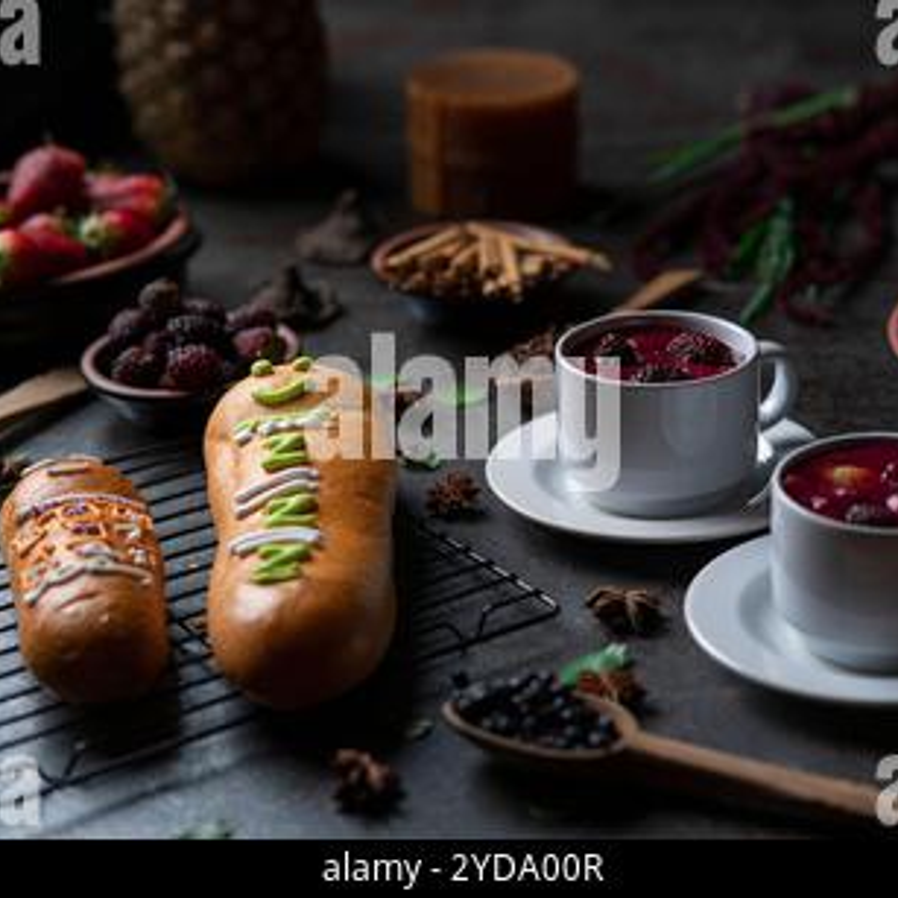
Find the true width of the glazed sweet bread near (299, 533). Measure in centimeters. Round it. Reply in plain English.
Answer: 7 cm
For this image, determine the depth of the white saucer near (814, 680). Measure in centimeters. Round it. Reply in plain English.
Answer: 112 cm or so.
